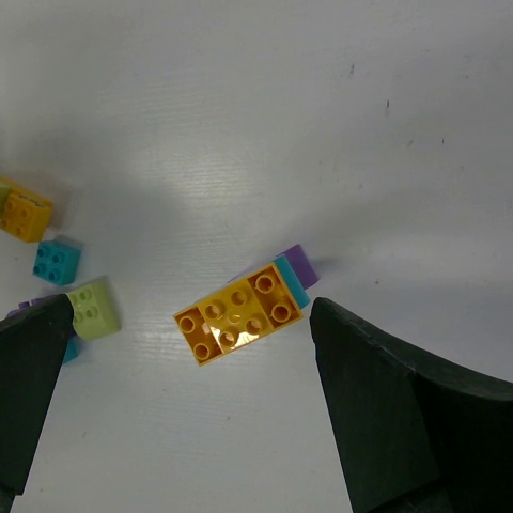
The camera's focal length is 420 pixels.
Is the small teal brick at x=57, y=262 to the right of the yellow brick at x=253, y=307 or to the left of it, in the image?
left
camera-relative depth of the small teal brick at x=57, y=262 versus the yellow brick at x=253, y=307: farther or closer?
farther
